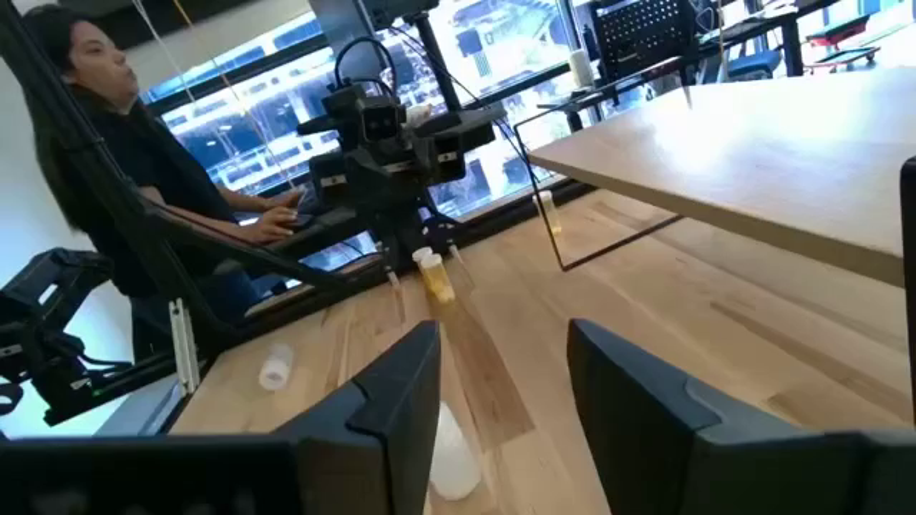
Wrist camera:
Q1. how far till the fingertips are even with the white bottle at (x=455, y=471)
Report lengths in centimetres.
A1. 16.1 cm

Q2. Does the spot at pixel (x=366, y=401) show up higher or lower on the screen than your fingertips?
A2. Lower

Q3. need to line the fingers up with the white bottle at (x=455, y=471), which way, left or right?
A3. Left

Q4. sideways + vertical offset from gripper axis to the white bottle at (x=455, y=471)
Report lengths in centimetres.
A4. Left: 1.9 cm, down: 20.5 cm

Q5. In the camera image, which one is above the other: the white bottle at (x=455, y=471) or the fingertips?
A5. The fingertips

